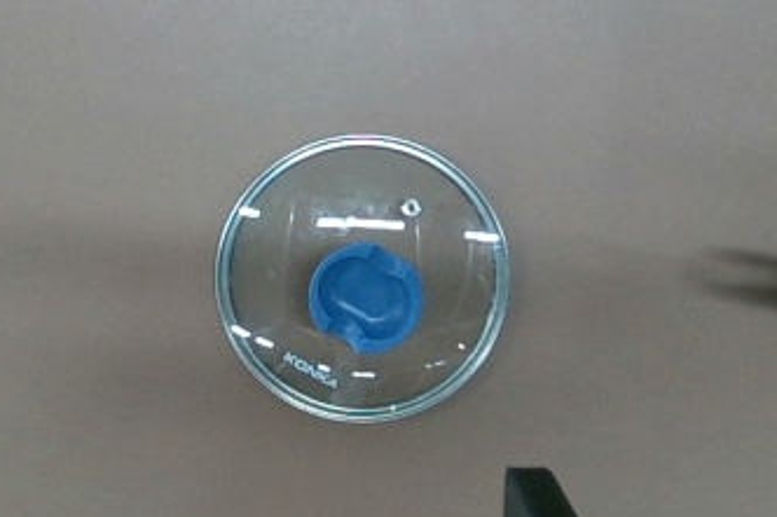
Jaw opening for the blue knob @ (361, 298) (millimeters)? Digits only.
63

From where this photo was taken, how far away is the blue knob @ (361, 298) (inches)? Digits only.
19

